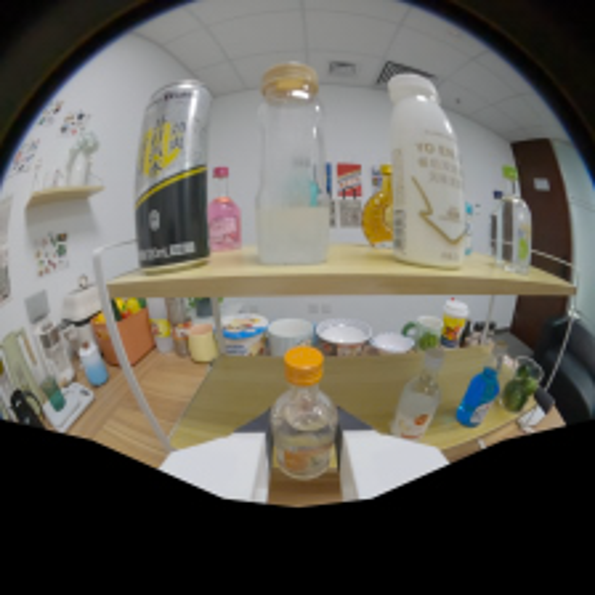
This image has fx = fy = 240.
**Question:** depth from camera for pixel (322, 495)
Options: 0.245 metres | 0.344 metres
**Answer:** 0.245 metres

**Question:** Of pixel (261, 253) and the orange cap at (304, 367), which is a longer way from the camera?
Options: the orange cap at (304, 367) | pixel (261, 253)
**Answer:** pixel (261, 253)

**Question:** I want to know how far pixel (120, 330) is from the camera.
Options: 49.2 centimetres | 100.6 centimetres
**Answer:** 49.2 centimetres

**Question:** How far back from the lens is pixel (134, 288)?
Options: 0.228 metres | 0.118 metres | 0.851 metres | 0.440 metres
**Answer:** 0.118 metres

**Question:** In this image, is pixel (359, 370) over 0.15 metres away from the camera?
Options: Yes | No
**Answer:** Yes

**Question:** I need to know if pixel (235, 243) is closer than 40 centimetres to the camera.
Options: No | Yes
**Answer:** Yes

